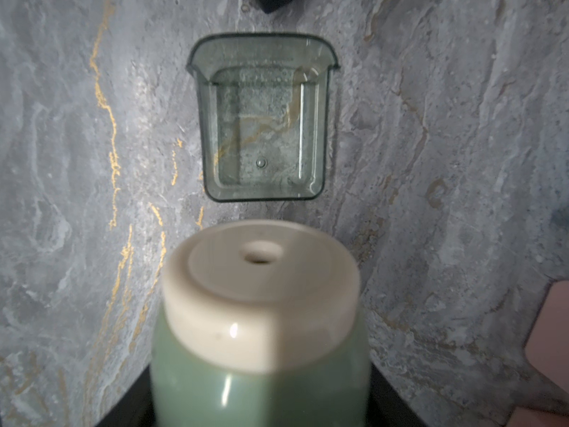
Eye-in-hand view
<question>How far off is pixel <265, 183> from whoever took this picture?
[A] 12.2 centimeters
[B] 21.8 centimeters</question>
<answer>A</answer>
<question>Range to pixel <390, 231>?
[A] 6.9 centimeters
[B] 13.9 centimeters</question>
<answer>B</answer>
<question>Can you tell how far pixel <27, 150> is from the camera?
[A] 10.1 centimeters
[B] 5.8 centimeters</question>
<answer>A</answer>
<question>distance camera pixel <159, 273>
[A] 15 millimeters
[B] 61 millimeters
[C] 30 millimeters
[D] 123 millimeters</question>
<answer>D</answer>
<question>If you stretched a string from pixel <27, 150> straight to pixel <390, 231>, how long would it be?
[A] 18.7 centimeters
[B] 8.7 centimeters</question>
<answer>A</answer>
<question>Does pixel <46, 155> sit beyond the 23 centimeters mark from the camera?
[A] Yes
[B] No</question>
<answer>B</answer>
